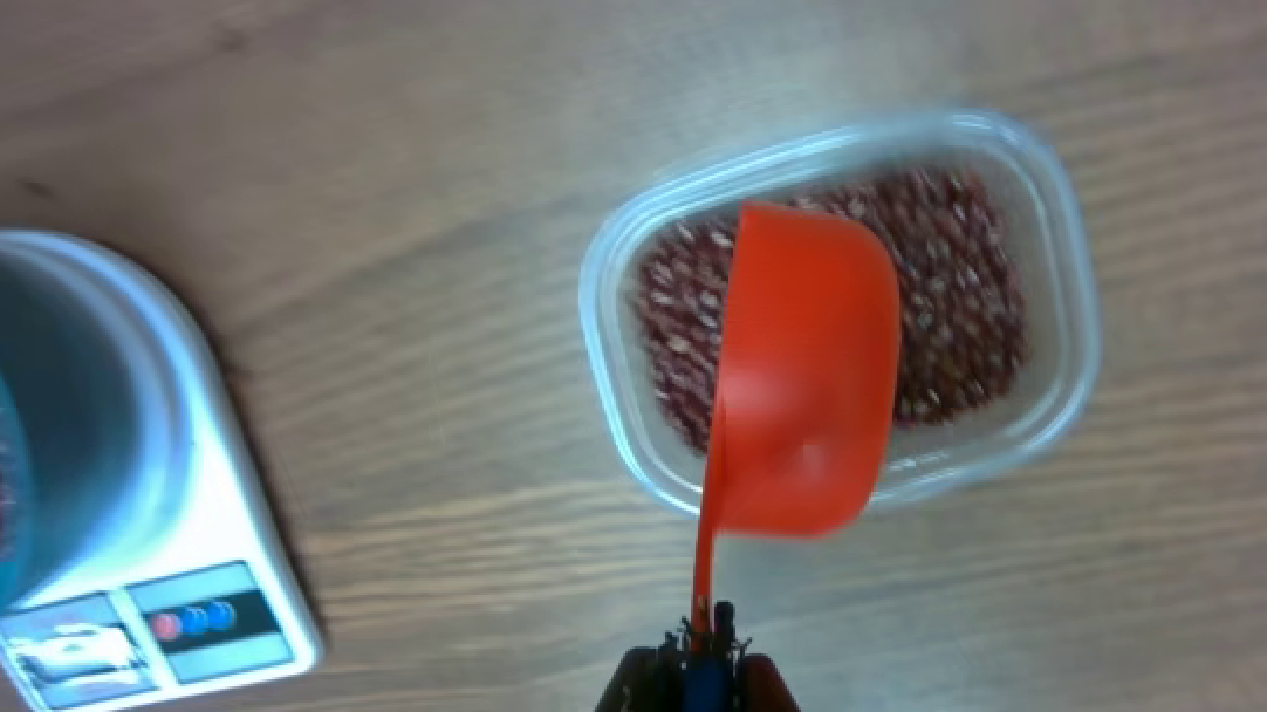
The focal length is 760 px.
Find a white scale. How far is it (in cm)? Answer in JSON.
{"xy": [169, 617], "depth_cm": 34.6}
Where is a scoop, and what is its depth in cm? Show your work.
Position in the image: (809, 354)
Opposite edges: (713, 418), (885, 438)
Size in the image = √((885 - 713)² + (438 - 418)²) = 173 px
True size ≈ 3.0 cm
Depth = focal length × true size / size in the image = 760 × 3.0 / 173 = 13.2 cm
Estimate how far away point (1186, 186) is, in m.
0.287
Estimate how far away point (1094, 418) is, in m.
0.307
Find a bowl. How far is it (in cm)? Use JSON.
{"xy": [959, 453], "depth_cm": 24.6}
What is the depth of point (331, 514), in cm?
35.0
